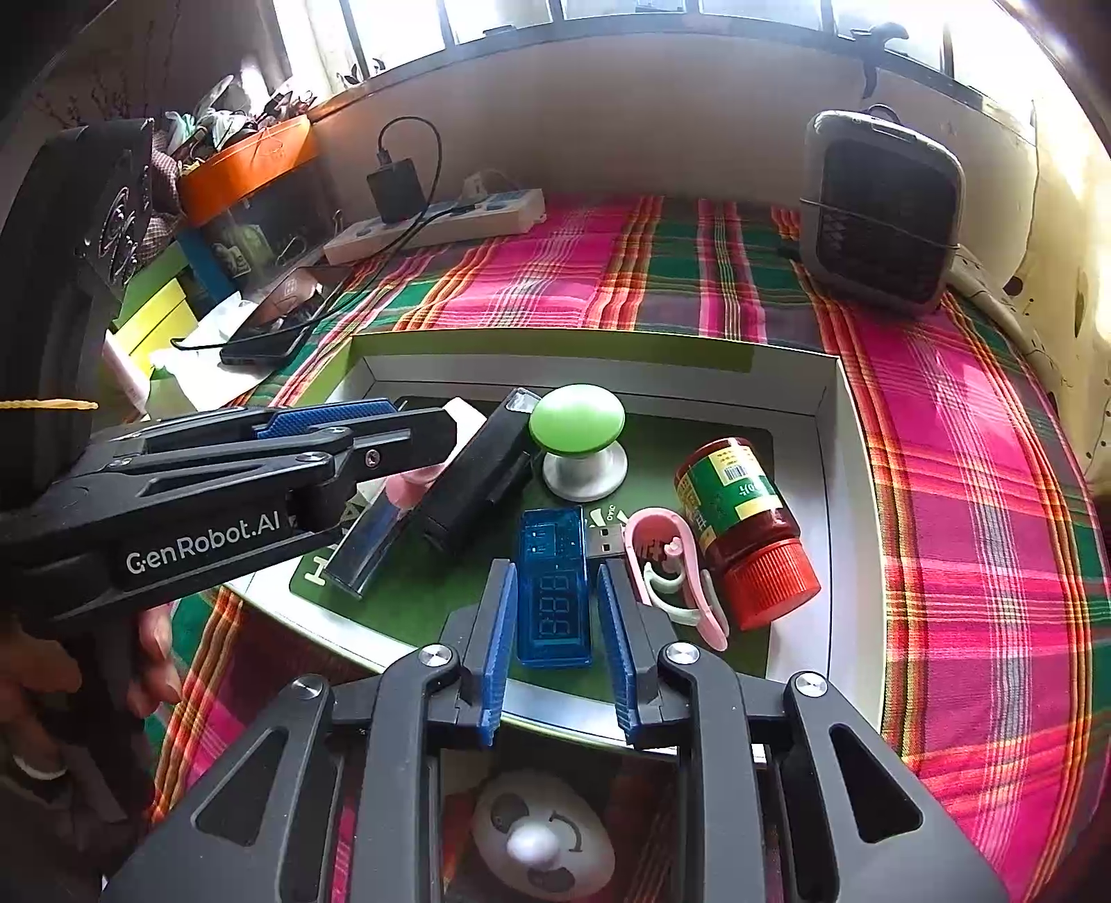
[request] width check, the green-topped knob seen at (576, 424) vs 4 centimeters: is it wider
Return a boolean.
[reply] False
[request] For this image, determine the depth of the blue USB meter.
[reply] Approximately 13 centimeters.
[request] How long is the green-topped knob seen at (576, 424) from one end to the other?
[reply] About 4 centimeters, I think.
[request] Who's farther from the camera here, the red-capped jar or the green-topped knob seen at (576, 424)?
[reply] The green-topped knob is farther.
